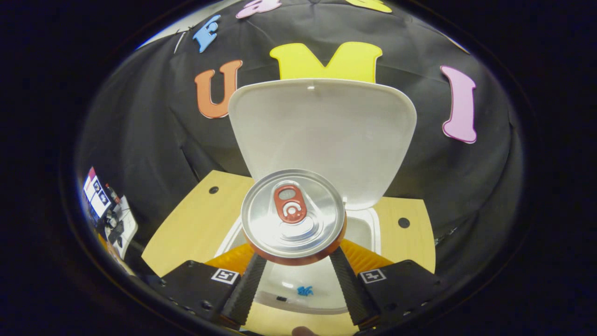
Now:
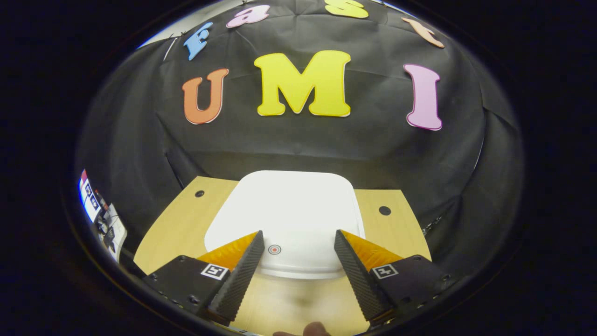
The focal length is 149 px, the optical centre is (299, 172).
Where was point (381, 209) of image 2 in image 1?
[401, 221]
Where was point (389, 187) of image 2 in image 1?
[412, 196]
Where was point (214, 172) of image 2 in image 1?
[229, 168]
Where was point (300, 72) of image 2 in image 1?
[324, 64]
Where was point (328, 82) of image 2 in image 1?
[357, 77]
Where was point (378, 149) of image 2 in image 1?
[408, 157]
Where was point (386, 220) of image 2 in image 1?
[403, 233]
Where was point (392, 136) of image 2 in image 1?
[424, 144]
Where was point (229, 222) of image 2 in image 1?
hidden
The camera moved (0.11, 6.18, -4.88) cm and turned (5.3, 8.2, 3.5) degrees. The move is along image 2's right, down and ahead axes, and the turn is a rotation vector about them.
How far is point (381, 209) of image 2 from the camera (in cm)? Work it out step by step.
In image 1: (401, 221)
Lens distortion: too large to triangulate
Estimated depth ≈ 51.6 cm
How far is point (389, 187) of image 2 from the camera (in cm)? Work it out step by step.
In image 1: (412, 196)
Lens distortion: too large to triangulate
Estimated depth ≈ 60.6 cm
